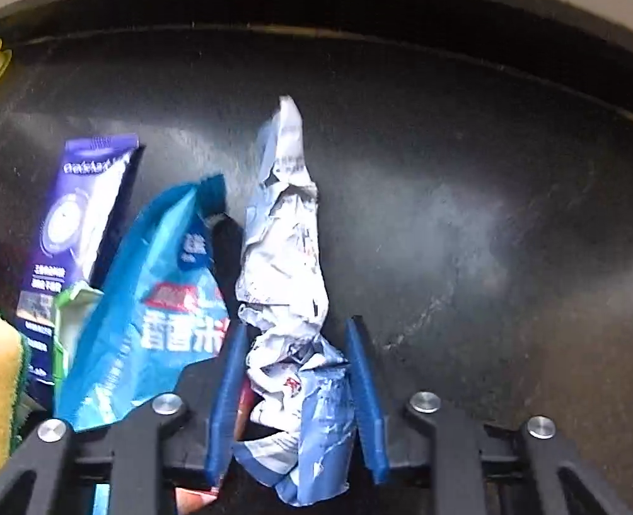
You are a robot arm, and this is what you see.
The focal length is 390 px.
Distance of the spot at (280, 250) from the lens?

around 12.2 centimeters

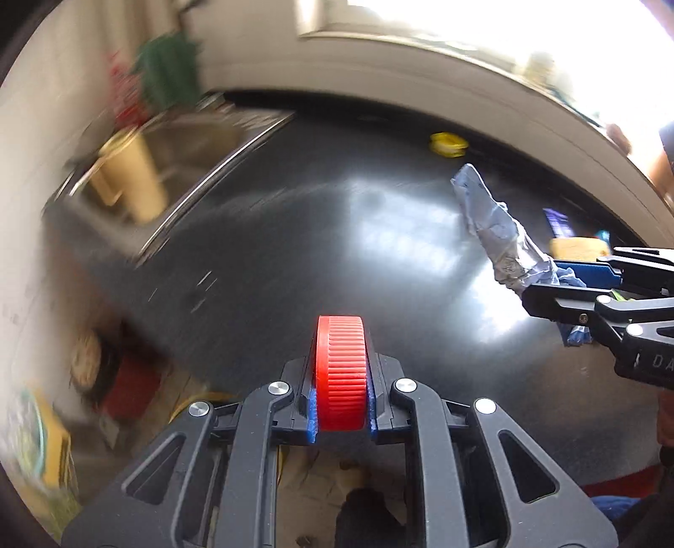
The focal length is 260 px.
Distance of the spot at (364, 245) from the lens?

around 27.5 centimeters

